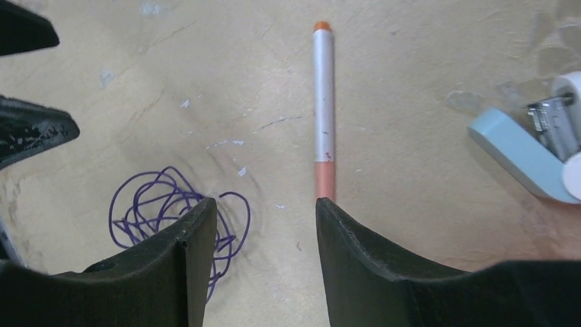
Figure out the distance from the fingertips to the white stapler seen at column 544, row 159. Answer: 5.7 inches
